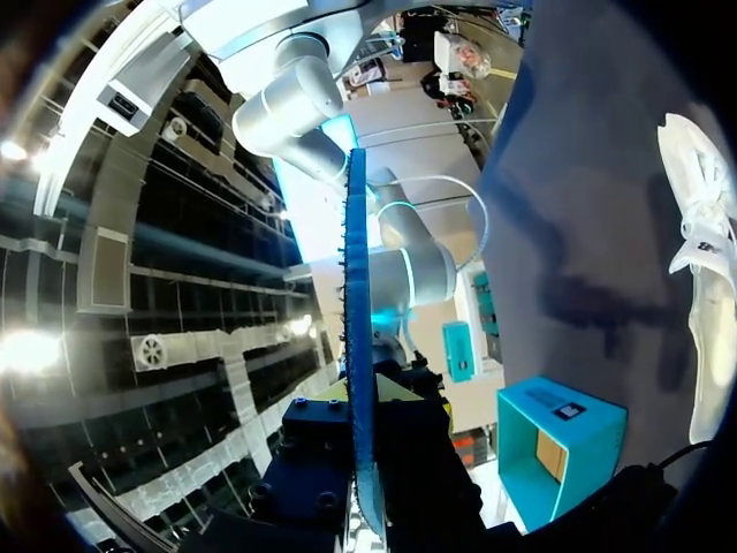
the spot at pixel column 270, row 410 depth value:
195 in.
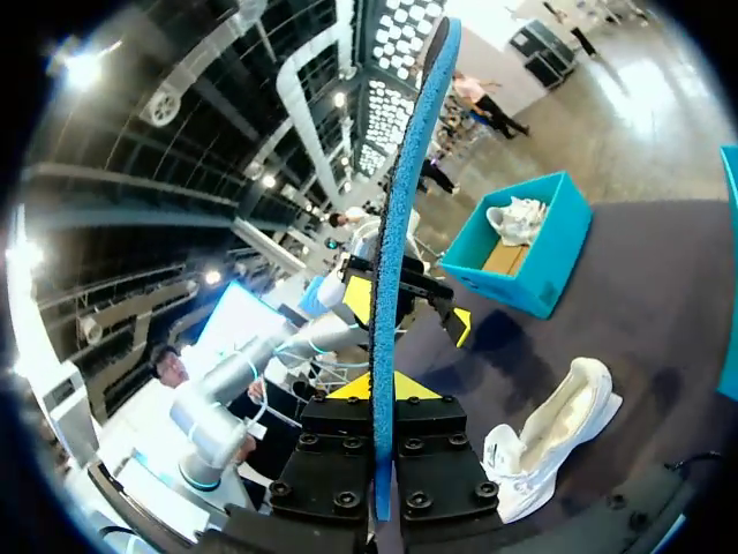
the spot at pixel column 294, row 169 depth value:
259 in.
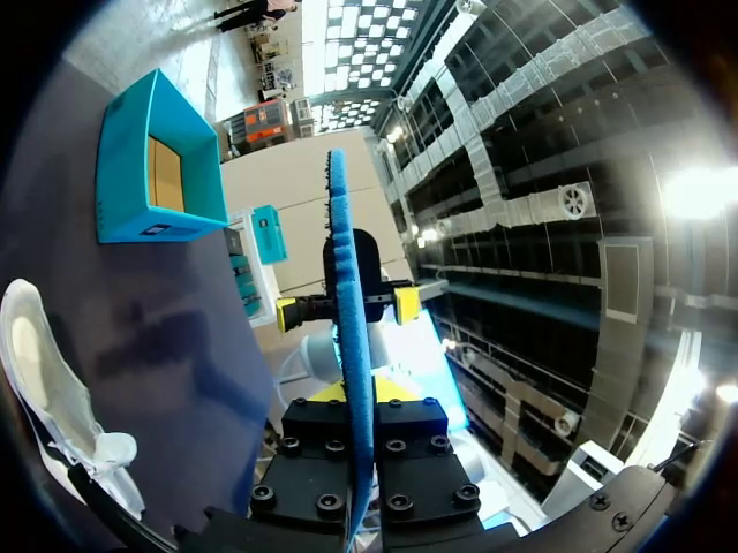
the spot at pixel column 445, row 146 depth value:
200 in.
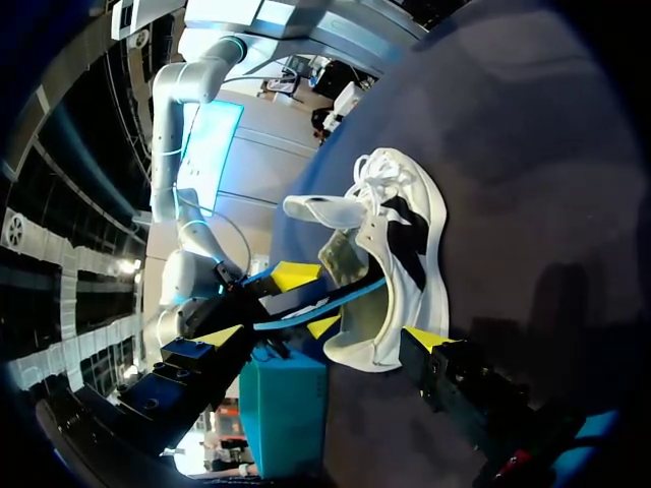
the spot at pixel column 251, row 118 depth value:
94 in.
